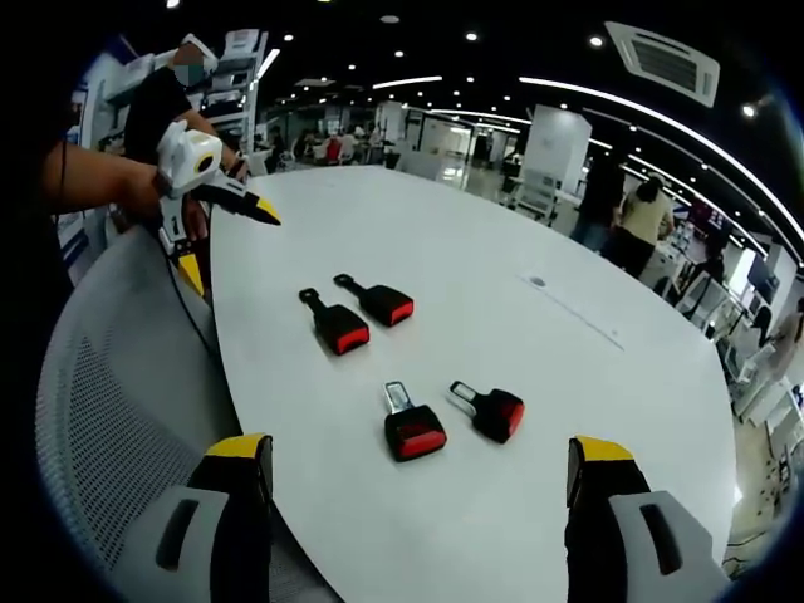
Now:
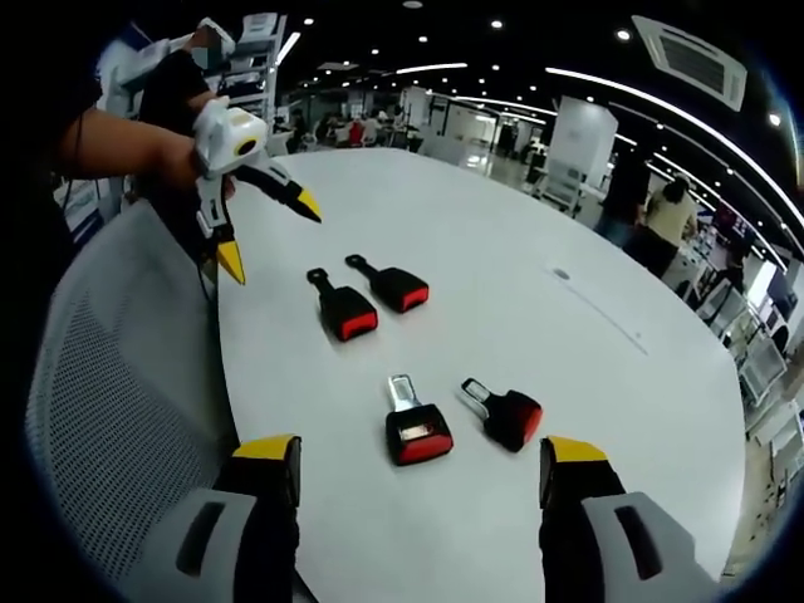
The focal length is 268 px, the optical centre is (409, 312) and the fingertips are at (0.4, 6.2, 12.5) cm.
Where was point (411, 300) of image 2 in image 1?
[398, 315]
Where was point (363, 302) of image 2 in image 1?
[354, 318]
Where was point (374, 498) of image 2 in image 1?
[379, 492]
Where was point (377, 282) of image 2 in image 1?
[366, 299]
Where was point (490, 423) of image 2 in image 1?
[478, 420]
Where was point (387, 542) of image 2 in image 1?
[394, 531]
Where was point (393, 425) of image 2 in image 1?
[392, 426]
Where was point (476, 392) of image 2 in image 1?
[463, 393]
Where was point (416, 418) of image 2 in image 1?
[412, 419]
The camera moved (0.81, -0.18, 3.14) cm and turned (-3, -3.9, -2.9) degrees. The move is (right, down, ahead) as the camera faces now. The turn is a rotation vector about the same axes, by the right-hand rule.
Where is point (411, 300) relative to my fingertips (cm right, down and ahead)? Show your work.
Match in image 1: (398, 315)
Lens distortion: small
Corrected for the turn = (398, 315) rotated by (3, 3.9, 2.9) degrees = (416, 301)
Parallax in x = 416 - 411 = 5 px, too small to triangulate
Depth by eye ≈ 35.1 cm
Right of the camera = (x - centre x) × depth / focal length = (411 - 409) × 35.1 / 268 = 0.3 cm
Down from the camera = (y - centre y) × depth / focal length = (300 - 312) × 35.1 / 268 = -1.6 cm
From the fingertips = (right, down, depth) - fingertips = (0.3, -1.6, 35.1) - (0.4, 6.2, 12.5) = (-0.1, -7.8, 22.6) cm
If I closed now, would that point be between the fingertips? no
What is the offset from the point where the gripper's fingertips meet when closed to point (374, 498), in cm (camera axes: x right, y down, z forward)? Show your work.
Match in image 1: (379, 492)
Lens distortion: large, but it has little effect on this depth
Corrected for the turn = (379, 492) rotated by (3, 3.9, 2.9) degrees = (390, 470)
Parallax in y = 470 - 498 = -28 px
Pixels from centre = 470 - 312 = 158 px
Depth = (focal length × move down - pixels from centre × move ahead) / parallax = (268 × (-0.18) - 158 × 3.14) / (-28) = (-48.24 - 496.12) / (-28) = -544.36 / (-28) = 19.4 cm
Right of the camera ≈ -3.1 cm
Down from the camera ≈ 16.4 cm
From the fingertips = (right, down, depth) - fingertips = (-3.1, 16.4, 19.4) - (0.4, 6.2, 12.5) = (-3.5, 10.2, 6.9) cm
If I closed now, would that point be between the fingertips? no
